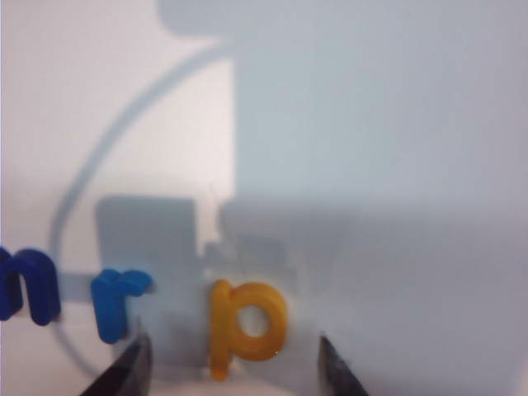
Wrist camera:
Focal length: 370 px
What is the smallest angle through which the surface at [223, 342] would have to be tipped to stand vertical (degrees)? 87
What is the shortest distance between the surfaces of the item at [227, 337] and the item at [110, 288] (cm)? 2
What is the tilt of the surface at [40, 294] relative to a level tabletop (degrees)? 10
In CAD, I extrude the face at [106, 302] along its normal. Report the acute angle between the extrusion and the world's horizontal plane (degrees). 85
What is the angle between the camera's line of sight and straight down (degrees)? 20
